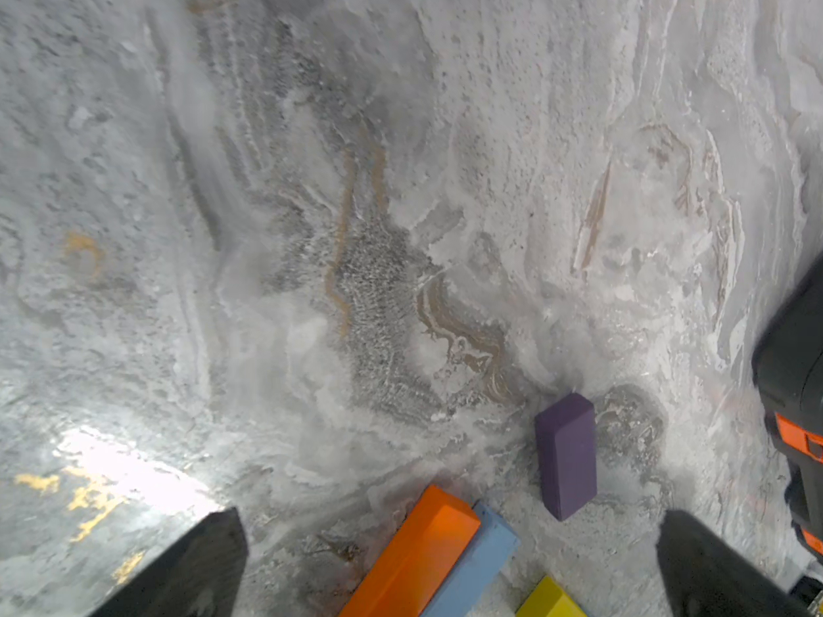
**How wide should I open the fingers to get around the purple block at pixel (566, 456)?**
0.033 m wide.

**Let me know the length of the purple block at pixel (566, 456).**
0.064 m.

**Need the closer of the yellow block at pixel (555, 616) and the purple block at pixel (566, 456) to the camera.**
the purple block

